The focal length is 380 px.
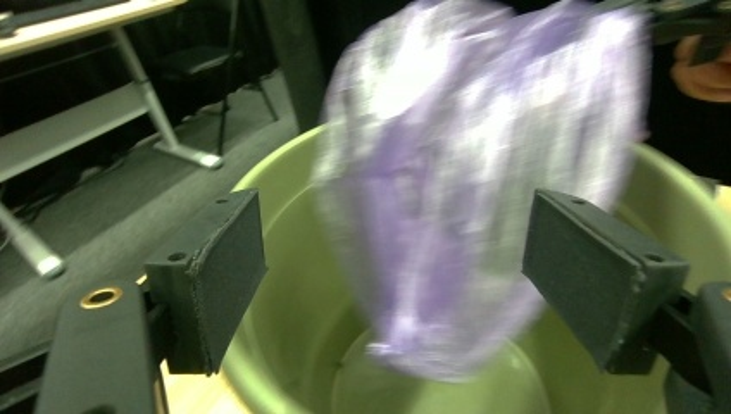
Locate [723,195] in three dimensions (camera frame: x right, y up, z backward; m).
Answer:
(0.412, 0.013, -0.428)

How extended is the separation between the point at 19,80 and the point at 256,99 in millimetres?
1139

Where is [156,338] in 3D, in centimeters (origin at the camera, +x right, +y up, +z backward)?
(-3.6, -2.3, -6.5)

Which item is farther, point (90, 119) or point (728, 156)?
point (90, 119)

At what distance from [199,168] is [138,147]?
48.3cm

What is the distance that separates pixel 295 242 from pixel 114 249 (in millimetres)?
1521

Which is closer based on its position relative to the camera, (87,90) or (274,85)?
(87,90)

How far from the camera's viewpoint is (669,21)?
7.22 inches

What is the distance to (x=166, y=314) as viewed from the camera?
0.068 m

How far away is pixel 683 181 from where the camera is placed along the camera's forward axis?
16.4 centimetres

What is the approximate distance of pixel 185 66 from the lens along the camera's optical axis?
172.2 cm

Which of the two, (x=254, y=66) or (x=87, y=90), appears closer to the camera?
(x=87, y=90)

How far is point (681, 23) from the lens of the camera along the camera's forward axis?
18.1 centimetres

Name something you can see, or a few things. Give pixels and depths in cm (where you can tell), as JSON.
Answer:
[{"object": "bag", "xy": [466, 181]}, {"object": "bin", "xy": [285, 345], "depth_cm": 20.6}]

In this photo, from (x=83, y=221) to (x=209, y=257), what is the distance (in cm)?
190.6

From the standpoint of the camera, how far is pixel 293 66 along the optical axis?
146.0 cm

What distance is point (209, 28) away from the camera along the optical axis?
2.139 m

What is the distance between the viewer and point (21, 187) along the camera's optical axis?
162.0 cm
